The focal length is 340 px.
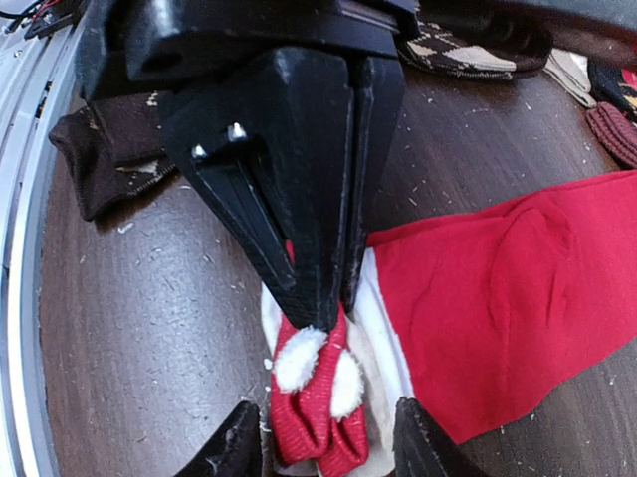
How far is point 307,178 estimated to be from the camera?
0.236 feet

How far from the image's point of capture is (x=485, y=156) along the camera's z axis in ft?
0.507

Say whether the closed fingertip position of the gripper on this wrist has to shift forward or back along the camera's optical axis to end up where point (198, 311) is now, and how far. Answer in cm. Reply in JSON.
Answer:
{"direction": "forward", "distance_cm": 2.8}

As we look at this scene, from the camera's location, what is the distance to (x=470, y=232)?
12.6 cm

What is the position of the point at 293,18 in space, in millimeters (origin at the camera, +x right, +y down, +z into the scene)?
(-6, -44, 58)

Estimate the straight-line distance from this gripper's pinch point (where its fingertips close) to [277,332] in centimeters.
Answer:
3.5

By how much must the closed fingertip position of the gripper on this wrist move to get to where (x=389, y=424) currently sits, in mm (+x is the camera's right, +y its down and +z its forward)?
(19, 5, 2)

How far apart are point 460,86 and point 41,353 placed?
0.259 meters

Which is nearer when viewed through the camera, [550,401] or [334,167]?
[334,167]

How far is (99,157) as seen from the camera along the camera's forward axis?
0.140 metres

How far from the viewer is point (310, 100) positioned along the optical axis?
2.55 inches

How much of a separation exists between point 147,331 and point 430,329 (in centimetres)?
10.5

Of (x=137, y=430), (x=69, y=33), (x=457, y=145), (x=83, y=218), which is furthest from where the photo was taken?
(x=69, y=33)

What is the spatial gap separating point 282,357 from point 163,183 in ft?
0.326

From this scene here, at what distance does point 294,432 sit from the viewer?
3.12 inches

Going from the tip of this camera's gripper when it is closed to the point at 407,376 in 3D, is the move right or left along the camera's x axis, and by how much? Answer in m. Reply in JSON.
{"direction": "right", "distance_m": 0.026}

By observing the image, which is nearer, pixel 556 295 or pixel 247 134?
pixel 247 134

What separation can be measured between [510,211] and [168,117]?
0.451ft

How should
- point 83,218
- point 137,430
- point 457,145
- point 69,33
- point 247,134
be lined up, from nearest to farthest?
point 247,134
point 137,430
point 83,218
point 457,145
point 69,33

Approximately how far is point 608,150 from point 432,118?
0.439 ft

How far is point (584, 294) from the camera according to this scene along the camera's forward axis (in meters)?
0.116

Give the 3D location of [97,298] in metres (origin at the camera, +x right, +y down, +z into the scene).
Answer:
(-0.095, 0.026, 0.119)

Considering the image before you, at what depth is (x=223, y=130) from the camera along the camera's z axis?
7.8cm

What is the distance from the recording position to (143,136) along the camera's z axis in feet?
0.464

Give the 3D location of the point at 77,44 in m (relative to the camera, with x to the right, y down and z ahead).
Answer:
(-0.206, -0.161, 0.199)

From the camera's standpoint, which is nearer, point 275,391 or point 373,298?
point 275,391

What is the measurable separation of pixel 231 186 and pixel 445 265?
0.264ft
